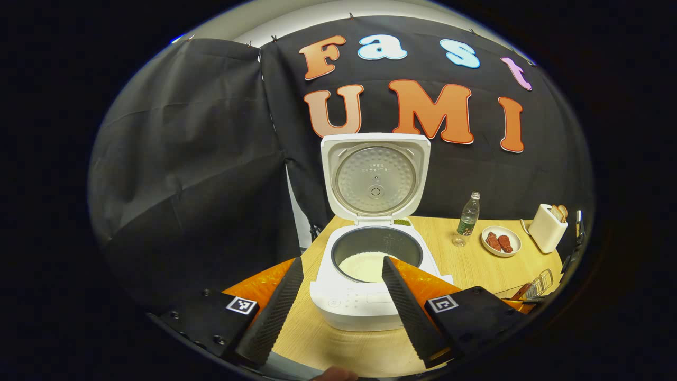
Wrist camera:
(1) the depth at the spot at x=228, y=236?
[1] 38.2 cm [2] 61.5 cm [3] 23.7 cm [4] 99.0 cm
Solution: [2]
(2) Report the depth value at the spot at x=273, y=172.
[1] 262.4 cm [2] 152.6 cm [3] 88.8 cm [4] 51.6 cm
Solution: [3]
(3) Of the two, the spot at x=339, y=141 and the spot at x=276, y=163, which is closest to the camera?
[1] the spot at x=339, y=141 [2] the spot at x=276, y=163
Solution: [1]
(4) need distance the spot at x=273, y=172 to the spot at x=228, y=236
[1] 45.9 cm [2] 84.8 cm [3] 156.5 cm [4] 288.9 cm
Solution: [1]
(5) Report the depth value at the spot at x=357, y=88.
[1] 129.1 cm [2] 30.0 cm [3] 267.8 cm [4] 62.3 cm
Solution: [4]
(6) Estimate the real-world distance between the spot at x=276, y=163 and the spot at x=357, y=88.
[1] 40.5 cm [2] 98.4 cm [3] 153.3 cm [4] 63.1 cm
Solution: [4]
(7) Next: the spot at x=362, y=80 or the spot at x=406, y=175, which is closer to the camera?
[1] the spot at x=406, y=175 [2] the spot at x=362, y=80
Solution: [1]
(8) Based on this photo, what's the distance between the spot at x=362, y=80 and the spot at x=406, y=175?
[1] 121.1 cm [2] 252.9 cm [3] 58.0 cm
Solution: [3]
